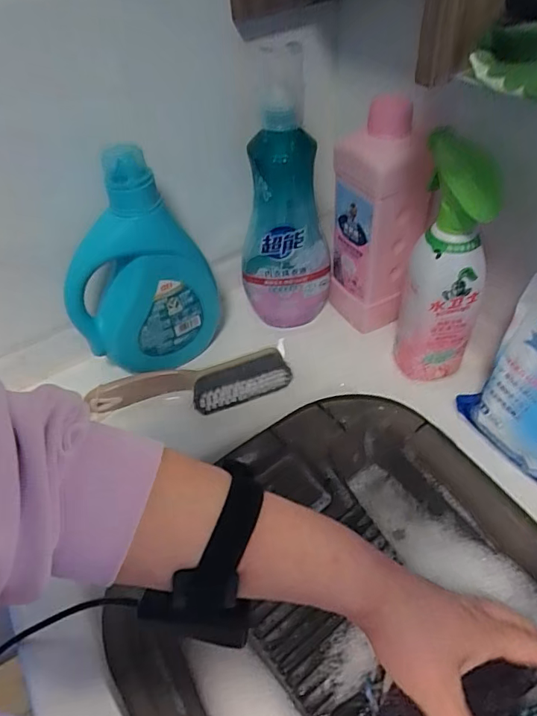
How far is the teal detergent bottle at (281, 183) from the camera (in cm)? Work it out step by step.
Endpoints: (286, 42), (286, 328)
True span ≈ 29.8 cm
Span in pixels = 328 - 42 = 286 px
Focal length ≈ 500 px
Distance from the camera = focal length * true span / span in pixels = 500 * 29.8 / 286 = 52.1 cm
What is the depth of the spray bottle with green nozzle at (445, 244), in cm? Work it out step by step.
Endpoints: (469, 140), (426, 381)
True span ≈ 23.3 cm
Span in pixels = sqrt((469 - 426)^2 + (381 - 140)^2) = 245 px
Distance from the camera = focal length * true span / span in pixels = 500 * 23.3 / 245 = 47.6 cm
